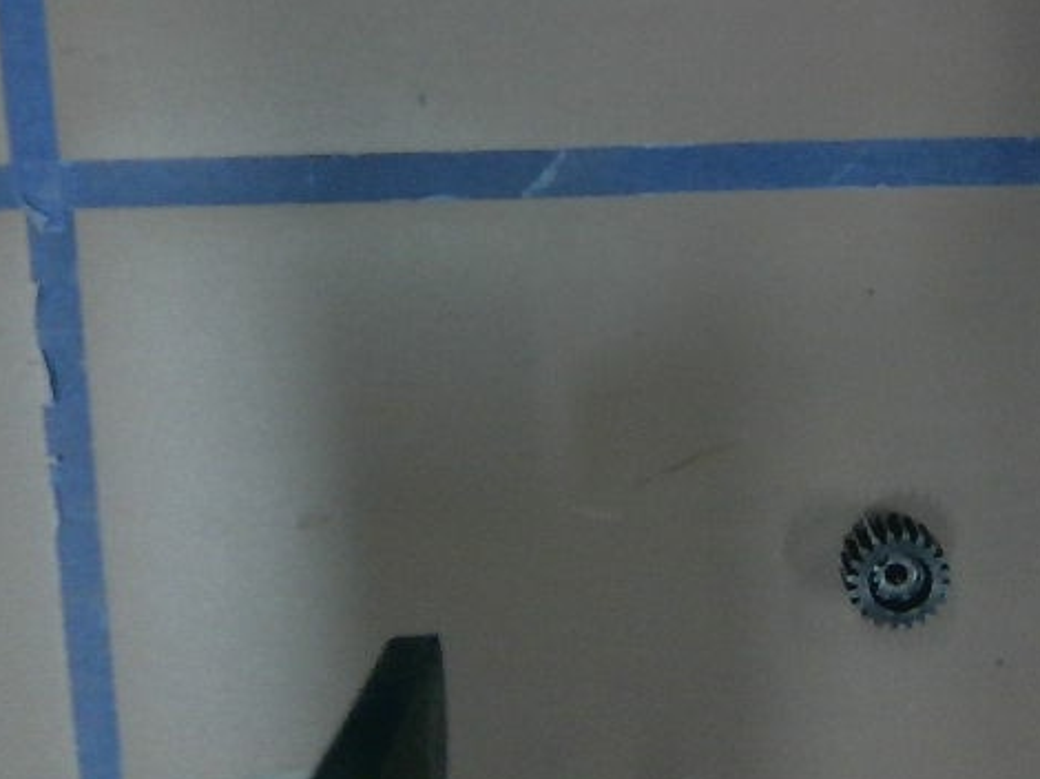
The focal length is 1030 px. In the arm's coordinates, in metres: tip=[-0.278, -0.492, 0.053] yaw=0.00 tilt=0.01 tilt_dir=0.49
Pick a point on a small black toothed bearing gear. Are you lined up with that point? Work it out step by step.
Small black toothed bearing gear: pixel (892, 556)
Spot straight below the gripper: (727, 521)
Offset right in the image ~ 0.035 m
Offset up in the image ~ -0.007 m
Image right, in the arm's axes = (cos(yaw), sin(yaw)) = (cos(0.00), sin(0.00)) = (1.000, 0.000)
Image up, in the arm's axes = (-sin(yaw), cos(yaw)) = (0.000, 1.000)
Move = offset right * image right + offset up * image up = 0.035 * (1.000, 0.000) + (-0.007) * (0.000, 1.000) = (0.035, -0.007) m
New position = tip + move = (-0.278, -0.492) + (0.035, -0.007) = (-0.243, -0.499) m
Distance to move = sqrt(0.035**2 + (-0.007)**2) = 0.036 m
Lined up (within 0.02 m)? 0.036 >= 0.02, so no
